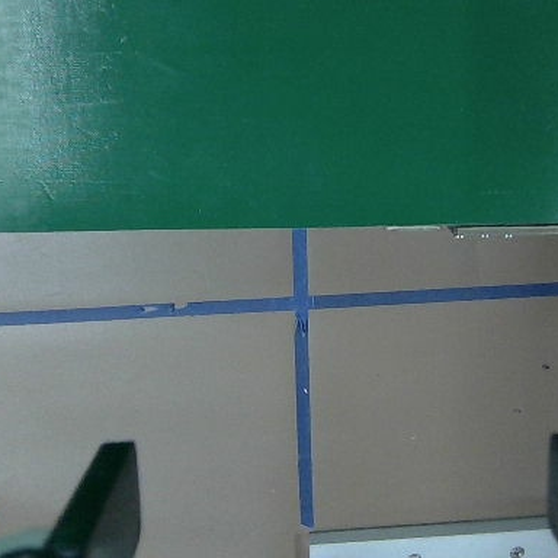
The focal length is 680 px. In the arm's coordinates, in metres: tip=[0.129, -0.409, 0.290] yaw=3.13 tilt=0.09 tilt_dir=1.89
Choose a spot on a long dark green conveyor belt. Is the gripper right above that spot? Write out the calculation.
Long dark green conveyor belt: pixel (243, 86)
Spot straight below the gripper: (298, 232)
Error right in the image ≈ -0.028 m
Error up in the image ≈ 0.082 m
Image right, in the arm's axes = (cos(yaw), sin(yaw)) = (cos(3.13), sin(3.13)) = (-1.000, 0.012)
Image up, in the arm's axes = (-sin(yaw), cos(yaw)) = (-0.012, -1.000)
Move = error right · image right + error up · image up = -0.028 · (-1.000, 0.012) + 0.082 · (-0.012, -1.000) = (0.027, -0.082) m
Goal = tip + move = (0.129, -0.409) + (0.027, -0.082) = (0.156, -0.491) m
Length of the move = √(0.027² + (-0.082)²) = 0.086 m
Lined up (within 0.02 m)? 0.086 ≥ 0.02, so no
